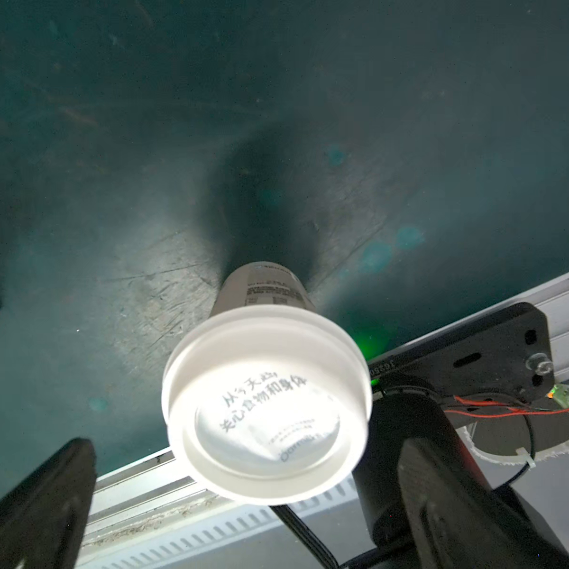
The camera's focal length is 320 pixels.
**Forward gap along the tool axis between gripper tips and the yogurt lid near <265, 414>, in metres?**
0.006 m

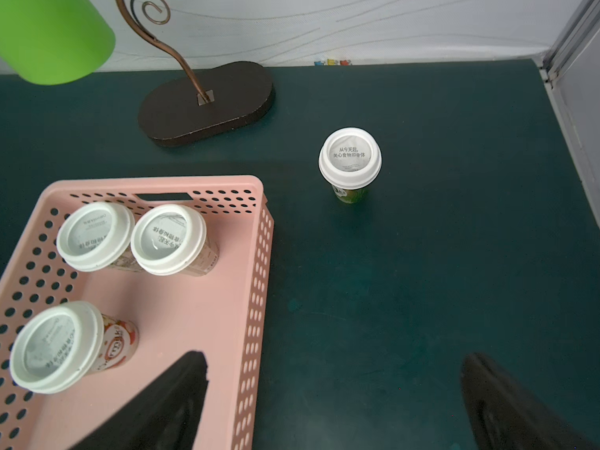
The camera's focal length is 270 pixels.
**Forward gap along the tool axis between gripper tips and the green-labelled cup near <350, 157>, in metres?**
0.242 m

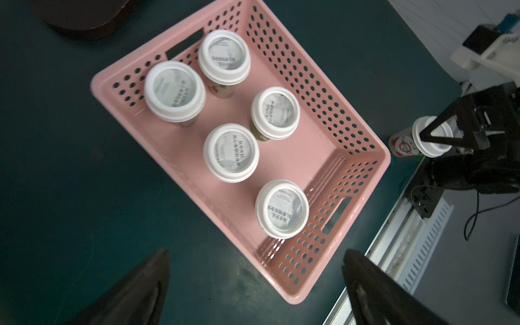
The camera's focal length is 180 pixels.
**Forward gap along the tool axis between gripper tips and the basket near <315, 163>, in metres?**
0.235 m

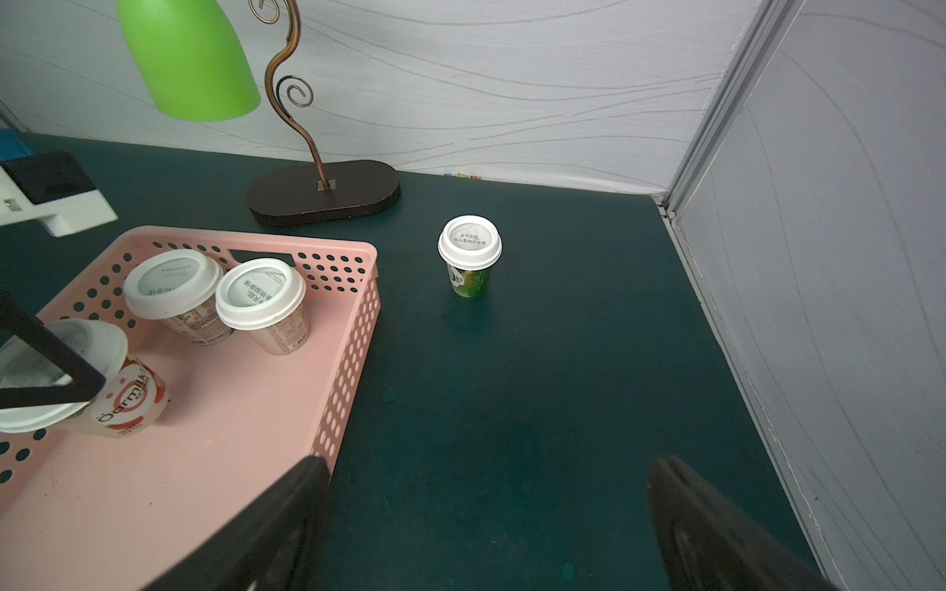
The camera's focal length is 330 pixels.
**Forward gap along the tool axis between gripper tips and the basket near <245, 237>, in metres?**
0.263 m

